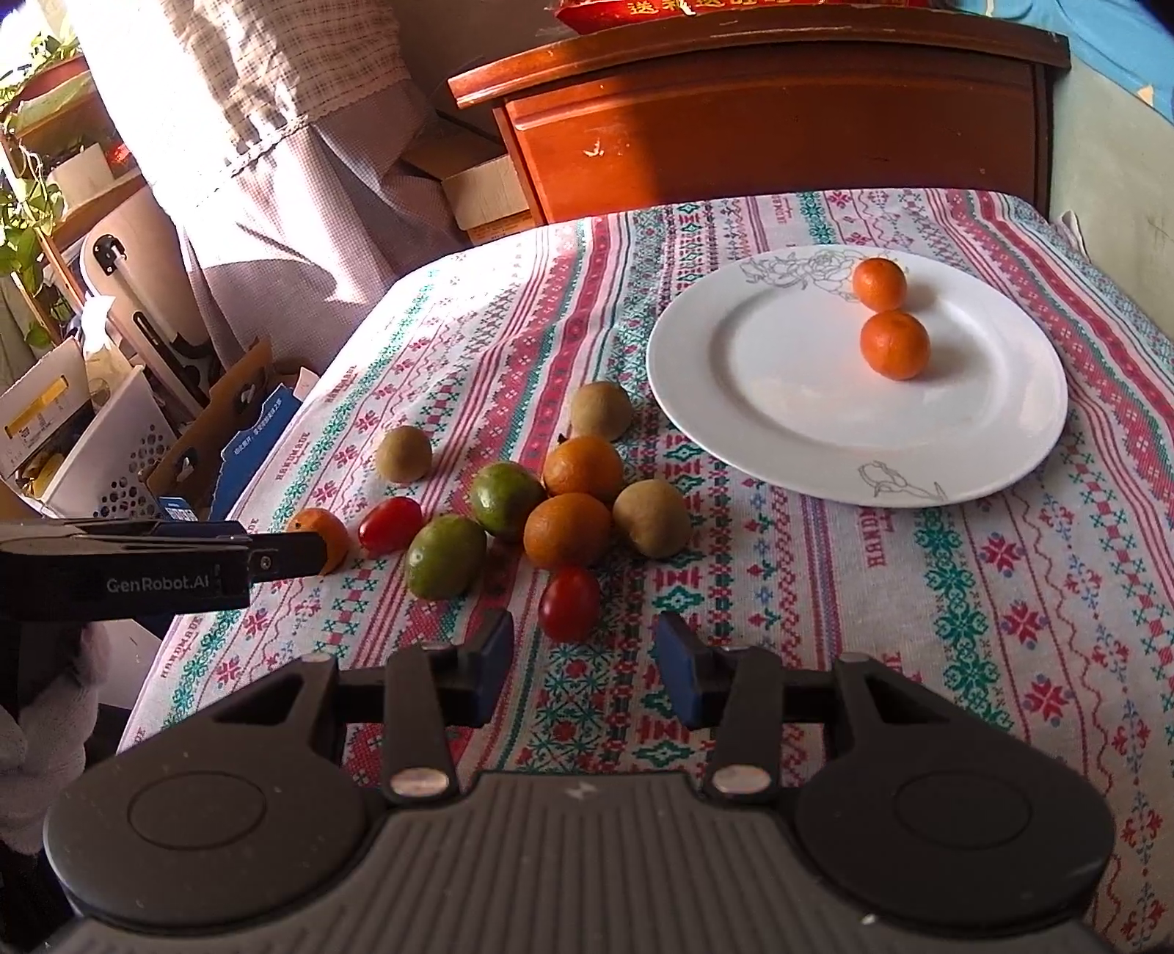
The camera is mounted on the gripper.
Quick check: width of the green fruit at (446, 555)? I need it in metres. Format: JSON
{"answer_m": 0.030}
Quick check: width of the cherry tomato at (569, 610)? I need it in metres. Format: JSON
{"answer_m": 0.020}
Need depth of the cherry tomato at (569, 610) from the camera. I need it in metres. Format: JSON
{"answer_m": 0.174}
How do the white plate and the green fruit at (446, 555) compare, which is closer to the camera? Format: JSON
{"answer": "green fruit"}
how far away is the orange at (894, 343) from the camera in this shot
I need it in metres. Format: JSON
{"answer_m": 0.199}
